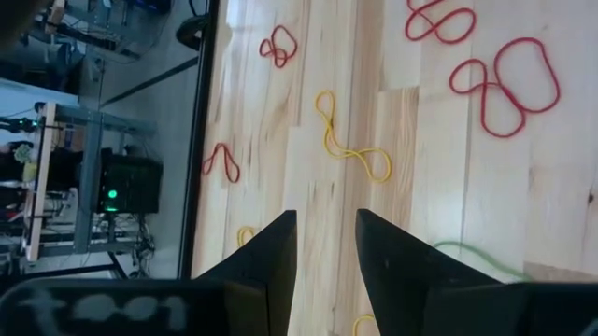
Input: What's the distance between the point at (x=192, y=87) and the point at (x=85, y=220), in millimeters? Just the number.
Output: 1563
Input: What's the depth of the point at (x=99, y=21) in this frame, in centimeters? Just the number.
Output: 297.2
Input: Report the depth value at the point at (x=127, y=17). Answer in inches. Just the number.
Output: 125.6
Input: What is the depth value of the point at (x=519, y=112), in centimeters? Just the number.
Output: 23.0
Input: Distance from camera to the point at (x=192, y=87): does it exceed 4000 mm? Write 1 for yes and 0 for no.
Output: 0
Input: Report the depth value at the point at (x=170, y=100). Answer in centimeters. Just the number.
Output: 290.1
